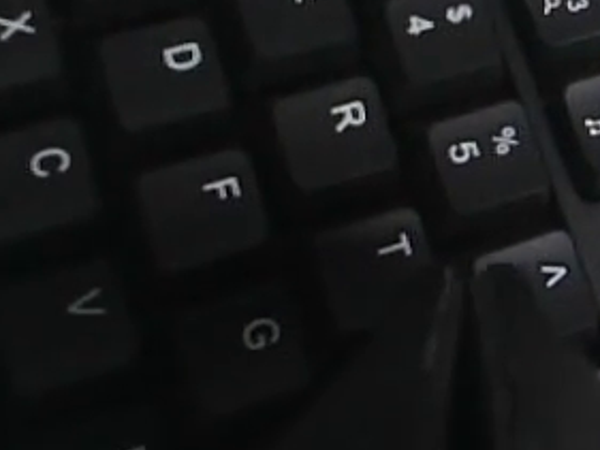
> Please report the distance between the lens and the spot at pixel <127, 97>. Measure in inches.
5.5 in.
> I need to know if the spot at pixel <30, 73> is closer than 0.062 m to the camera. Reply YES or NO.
NO.
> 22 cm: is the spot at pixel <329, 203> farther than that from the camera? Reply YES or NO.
NO.
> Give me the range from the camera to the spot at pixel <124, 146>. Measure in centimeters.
14.1 cm.
